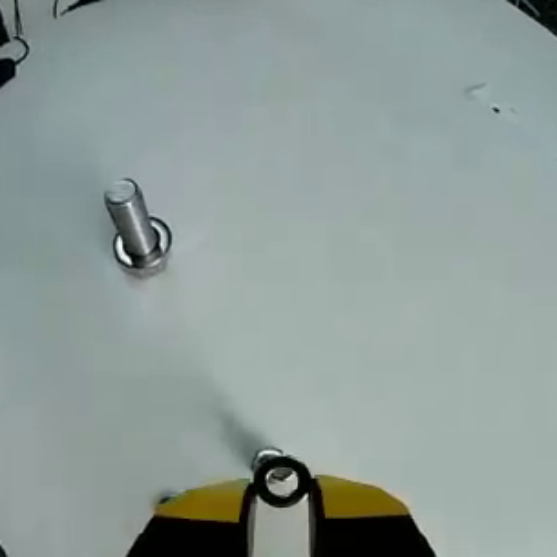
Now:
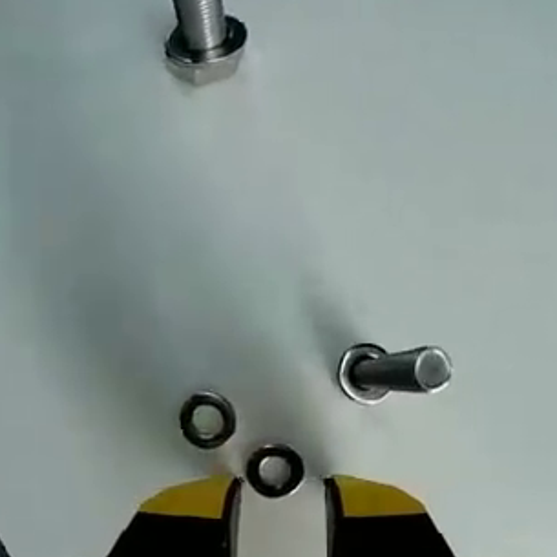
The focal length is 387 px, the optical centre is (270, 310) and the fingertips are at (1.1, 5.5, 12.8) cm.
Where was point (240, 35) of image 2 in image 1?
[167, 236]
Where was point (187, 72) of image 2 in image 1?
[131, 270]
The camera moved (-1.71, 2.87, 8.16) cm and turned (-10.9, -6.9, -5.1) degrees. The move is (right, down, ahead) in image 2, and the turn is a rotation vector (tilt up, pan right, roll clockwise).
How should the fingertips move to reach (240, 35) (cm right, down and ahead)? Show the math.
Match in image 1: (167, 236)
Lens distortion: too large to triangulate
Depth: about 13.6 cm
Right of the camera: about -1.3 cm
Down from the camera: about -11.9 cm
From the fingertips = (right, down, depth) - fingertips = (-1.3, -11.9, 13.6) - (1.1, 5.5, 12.8) = (-2.4, -17.4, 0.8) cm
Between the fingers? no
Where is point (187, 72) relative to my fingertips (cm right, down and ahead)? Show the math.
Match in image 1: (131, 270)
Lens distortion: too large to triangulate
Depth: about 14.3 cm
Right of the camera: about -3.6 cm
Down from the camera: about -10.4 cm
From the fingertips = (right, down, depth) - fingertips = (-3.6, -10.4, 14.3) - (1.1, 5.5, 12.8) = (-4.7, -15.9, 1.5) cm
Between the fingers? no
